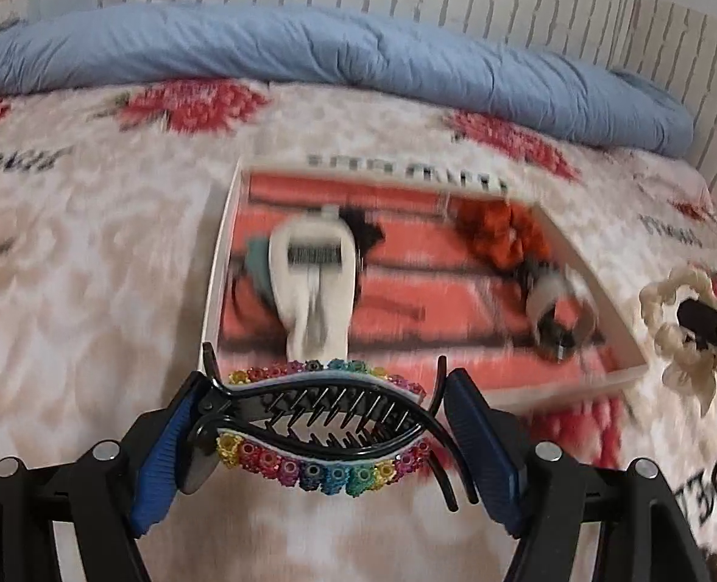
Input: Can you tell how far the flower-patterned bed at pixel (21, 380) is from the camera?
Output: 0.156 meters.
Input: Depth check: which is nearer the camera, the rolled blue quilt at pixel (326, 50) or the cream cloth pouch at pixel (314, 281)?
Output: The cream cloth pouch.
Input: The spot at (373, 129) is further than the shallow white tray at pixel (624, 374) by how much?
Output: 0.292 meters.
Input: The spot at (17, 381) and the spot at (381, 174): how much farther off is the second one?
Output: 0.197 meters.
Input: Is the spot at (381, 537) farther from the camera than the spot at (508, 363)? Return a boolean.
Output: False
